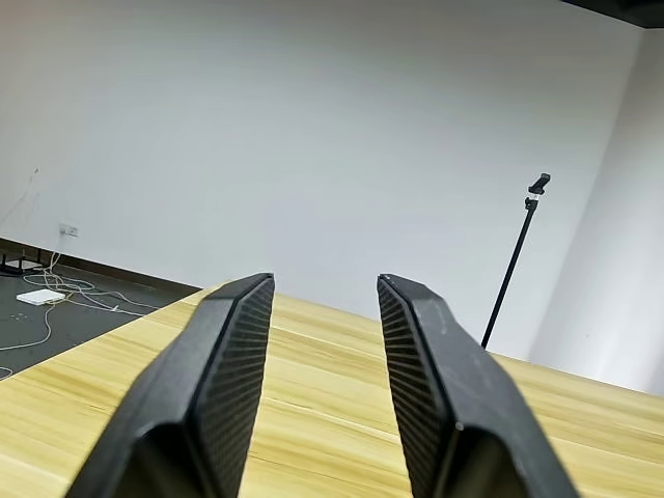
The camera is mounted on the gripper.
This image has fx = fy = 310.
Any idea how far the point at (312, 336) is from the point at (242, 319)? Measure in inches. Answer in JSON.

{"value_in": 27.5}

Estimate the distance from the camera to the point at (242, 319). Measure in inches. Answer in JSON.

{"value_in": 2.8}

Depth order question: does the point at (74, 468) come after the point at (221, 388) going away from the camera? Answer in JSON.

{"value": true}

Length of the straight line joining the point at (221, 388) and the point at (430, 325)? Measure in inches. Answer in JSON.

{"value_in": 1.7}

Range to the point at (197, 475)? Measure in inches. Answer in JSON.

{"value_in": 2.2}

